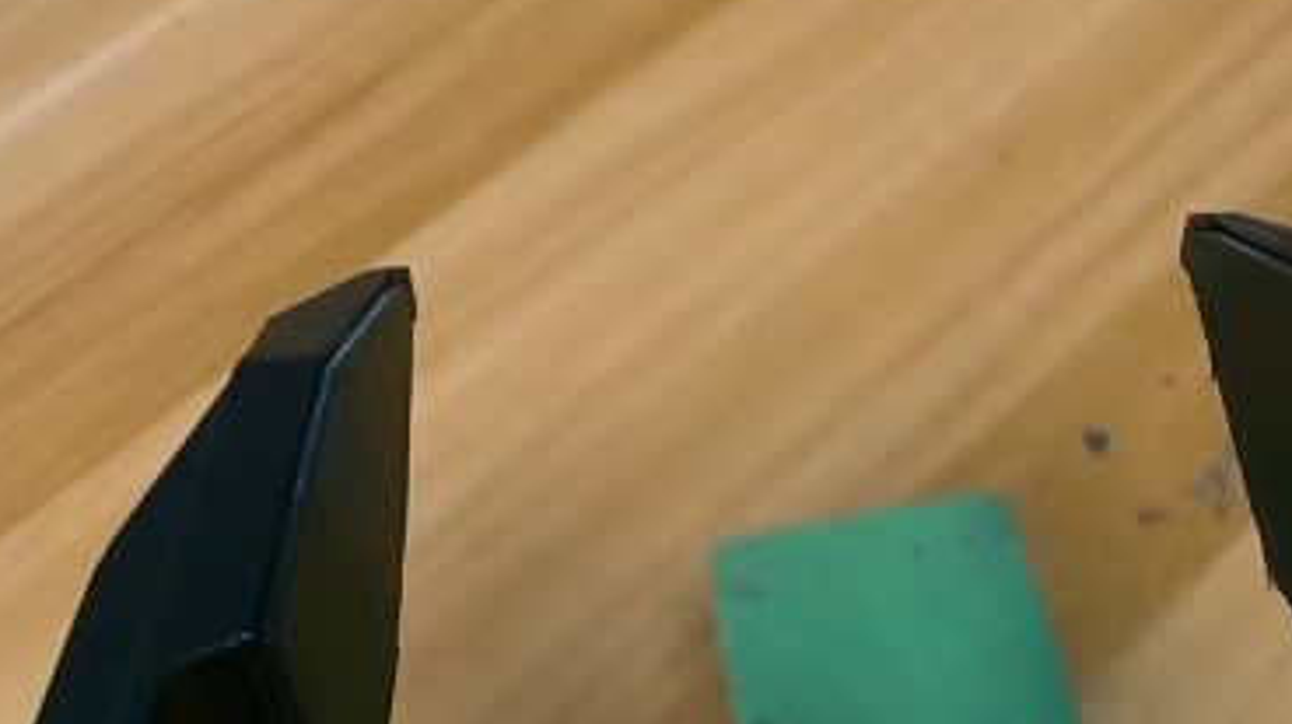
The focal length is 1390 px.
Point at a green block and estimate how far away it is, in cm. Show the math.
Pixel: (884, 655)
Endpoints: (733, 707), (1060, 645)
Apparent size = √((1060 − 733)² + (707 − 645)²) = 333 px
Real size ≈ 4.0 cm
Depth = focal length × real size ÷ apparent size = 1390 × 4.0 ÷ 333 = 16.7 cm
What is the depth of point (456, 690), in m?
0.21
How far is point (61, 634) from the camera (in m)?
0.22
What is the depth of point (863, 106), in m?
0.27
